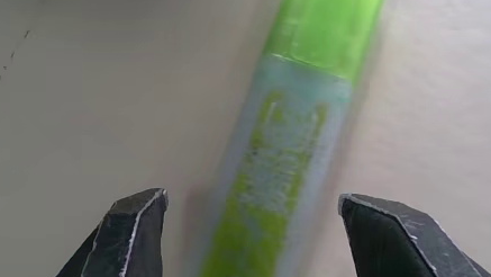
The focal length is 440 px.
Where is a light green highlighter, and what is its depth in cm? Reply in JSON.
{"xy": [284, 140], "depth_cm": 11.2}
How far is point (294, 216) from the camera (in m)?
0.109
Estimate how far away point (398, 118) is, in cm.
11.8
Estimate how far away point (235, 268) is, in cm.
10.7
